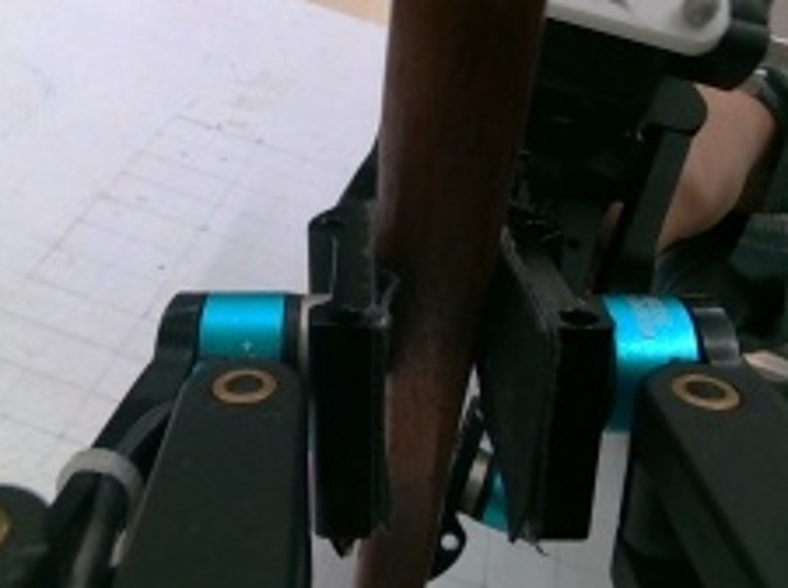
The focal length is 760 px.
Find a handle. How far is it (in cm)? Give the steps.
Pixel: (453, 162)
Edge pixels: (375, 224), (500, 237)
Apparent span = sqrt((500 - 375)**2 + (237 - 224)**2) = 126 px
Actual span ~ 1.4 cm
Depth = focal length * actual span / apparent span = 760 * 1.4 / 126 = 8.4 cm
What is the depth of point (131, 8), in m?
0.48
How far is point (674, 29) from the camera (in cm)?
12.1
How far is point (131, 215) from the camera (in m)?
0.33
